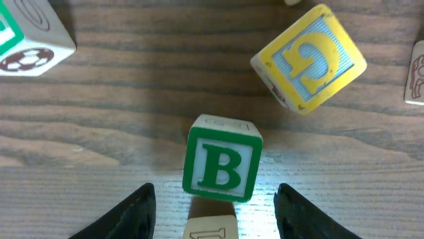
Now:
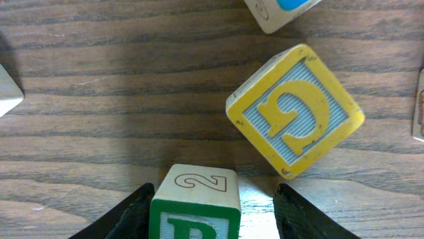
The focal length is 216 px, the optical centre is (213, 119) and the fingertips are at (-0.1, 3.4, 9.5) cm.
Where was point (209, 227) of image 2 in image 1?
[236, 153]
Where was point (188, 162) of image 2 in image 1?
[213, 114]
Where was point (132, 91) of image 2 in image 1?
[170, 49]
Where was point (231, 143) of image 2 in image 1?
[251, 99]
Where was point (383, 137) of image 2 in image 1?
[379, 101]
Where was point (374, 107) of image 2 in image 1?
[374, 74]
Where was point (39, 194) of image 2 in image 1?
[80, 137]
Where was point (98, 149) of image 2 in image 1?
[135, 99]
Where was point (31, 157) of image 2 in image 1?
[76, 103]
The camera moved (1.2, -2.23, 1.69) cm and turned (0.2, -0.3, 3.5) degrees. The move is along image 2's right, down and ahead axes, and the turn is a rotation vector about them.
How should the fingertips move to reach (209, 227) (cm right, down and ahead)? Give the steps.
In image 1: (236, 153)
Lens distortion: small
With the camera's turn undone = (236, 153) rotated by (-0.2, 0.3, -3.5) degrees = (239, 152)
Disparity in y = 152 - 227 = -75 px
Pixels from centre = 152 - 119 = 33 px
Depth = (focal length × move down - pixels from centre × move ahead) / disparity = (216 × (-2.23) - 33 × 1.69) / (-75) = (-481.68 - 55.77) / (-75) = -537.45 / (-75) = 7.2 cm
Right of the camera = (x - centre x) × depth / focal length = (209 - 213) × 7.2 / 216 = -0.1 cm
Down from the camera = (y - centre y) × depth / focal length = (227 - 119) × 7.2 / 216 = 3.6 cm
From the fingertips = (right, down, depth) - fingertips = (-0.1, 3.6, 7.2) - (-0.1, 3.4, 9.5) = (0.0, 0.2, -2.3) cm
Between the fingers? yes
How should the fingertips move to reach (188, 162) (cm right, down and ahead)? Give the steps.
In image 1: (213, 114)
Lens distortion: small
With the camera's turn undone = (213, 114) rotated by (-0.2, 0.3, -3.5) degrees = (214, 115)
Disparity in y = 115 - 162 = -47 px
Pixels from centre = 115 - 119 = -4 px
Depth = (focal length × move down - pixels from centre × move ahead) / disparity = (216 × (-2.23) - (-4) × 1.69) / (-47) = (-481.68 - (-6.76)) / (-47) = -474.92 / (-47) = 10.1 cm
Right of the camera = (x - centre x) × depth / focal length = (188 - 213) × 10.1 / 216 = -1.2 cm
Down from the camera = (y - centre y) × depth / focal length = (162 - 119) × 10.1 / 216 = 2.0 cm
From the fingertips = (right, down, depth) - fingertips = (-1.2, 2.0, 10.1) - (-0.1, 3.4, 9.5) = (-1.1, -1.4, 0.6) cm
Between the fingers? maybe
